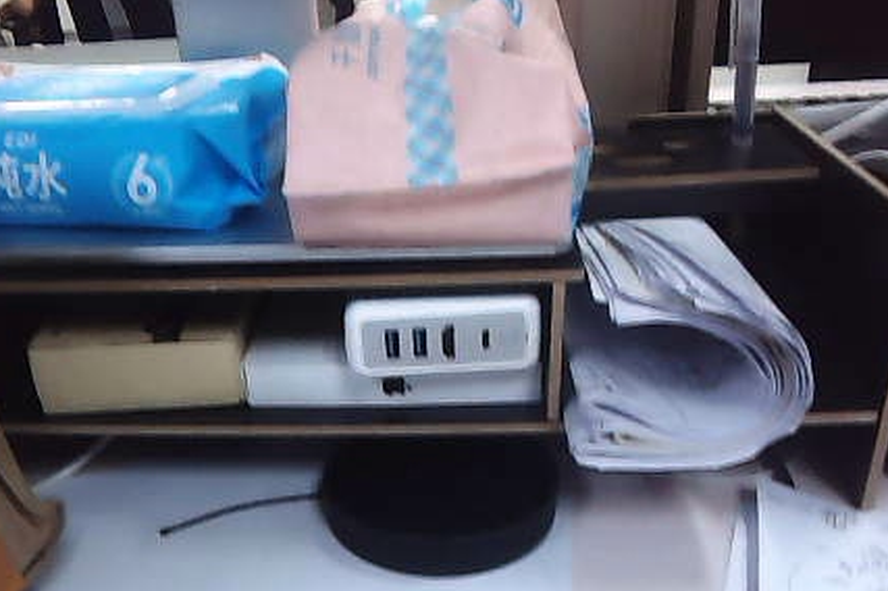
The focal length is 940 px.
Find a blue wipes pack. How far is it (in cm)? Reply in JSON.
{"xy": [77, 146], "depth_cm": 37.7}
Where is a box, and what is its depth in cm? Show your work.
Location: (175, 356)
Edges: (29, 360), (241, 350)
Size in the image = √((241 - 29)² + (360 - 350)²) = 212 px
Real size ≈ 9.3 cm
Depth = focal length × real size / size in the image = 940 × 9.3 / 212 = 41.2 cm
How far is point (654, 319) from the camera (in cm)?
33.3
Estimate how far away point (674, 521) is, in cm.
40.5
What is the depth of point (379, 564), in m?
0.39
